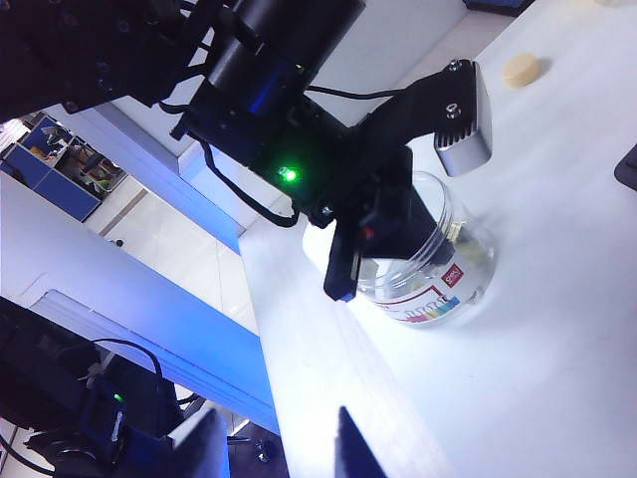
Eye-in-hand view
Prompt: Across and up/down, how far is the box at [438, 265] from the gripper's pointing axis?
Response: Aligning the claw with the box at [438, 265] in the tool frame takes 7.9 cm to the right and 8.6 cm down.

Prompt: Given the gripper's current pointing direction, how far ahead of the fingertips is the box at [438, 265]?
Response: Along the tool axis, the box at [438, 265] sits beyond the tool tip by 17.8 cm.

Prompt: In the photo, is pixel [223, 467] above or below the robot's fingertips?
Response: In the photo, pixel [223, 467] is below the robot's fingertips.

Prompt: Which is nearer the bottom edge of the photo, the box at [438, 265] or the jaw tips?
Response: The jaw tips are closer to the bottom edge than the box at [438, 265].

